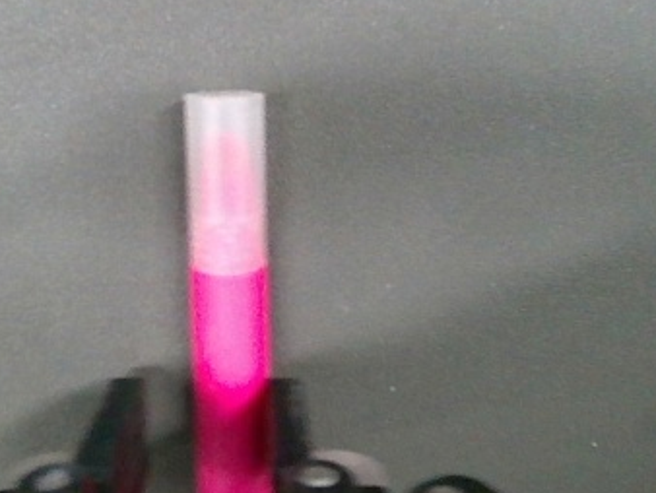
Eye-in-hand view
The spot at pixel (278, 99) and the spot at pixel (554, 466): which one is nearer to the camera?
the spot at pixel (278, 99)

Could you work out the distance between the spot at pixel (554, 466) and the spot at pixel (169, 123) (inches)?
approximately 4.8 in

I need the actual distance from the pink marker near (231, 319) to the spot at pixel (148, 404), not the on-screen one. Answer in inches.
approximately 1.3 in

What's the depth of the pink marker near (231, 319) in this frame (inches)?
approximately 6.0 in

